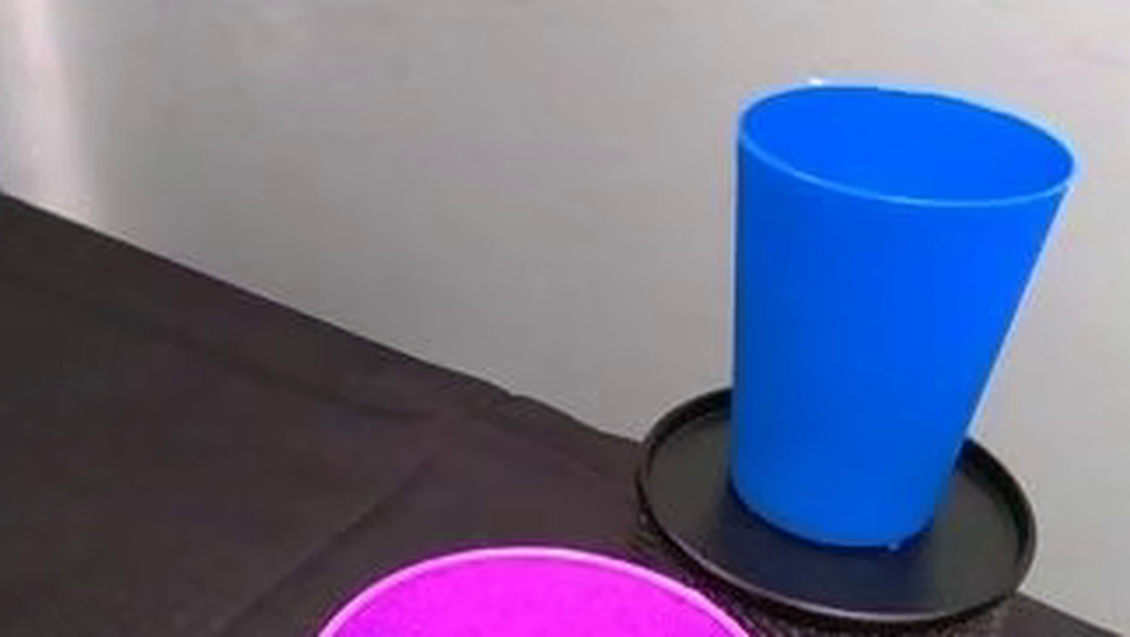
What's the blue cup's width, in centimeters? -> 5.1
Need to know how long the blue cup is before moving on. (Unit: centimeters) -> 9.4
